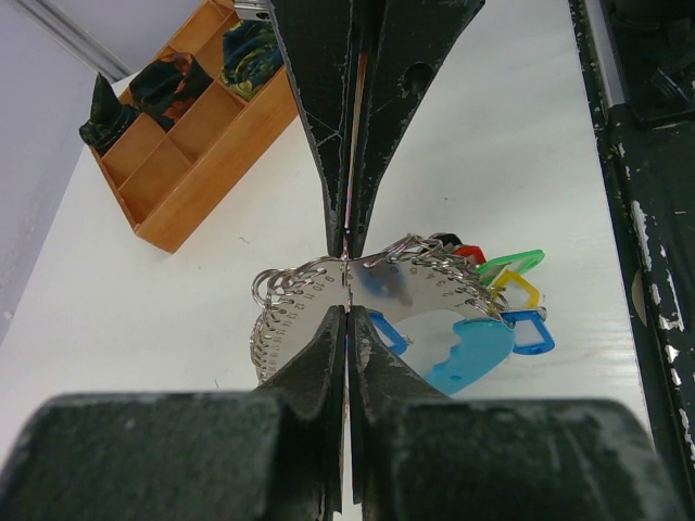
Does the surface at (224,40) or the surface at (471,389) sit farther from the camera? The surface at (224,40)
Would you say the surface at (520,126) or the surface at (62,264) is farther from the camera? The surface at (62,264)
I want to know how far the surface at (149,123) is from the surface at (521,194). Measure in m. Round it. 0.45 meters
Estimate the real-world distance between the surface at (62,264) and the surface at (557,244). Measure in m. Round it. 0.59 meters
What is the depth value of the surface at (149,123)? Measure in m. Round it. 0.52 meters
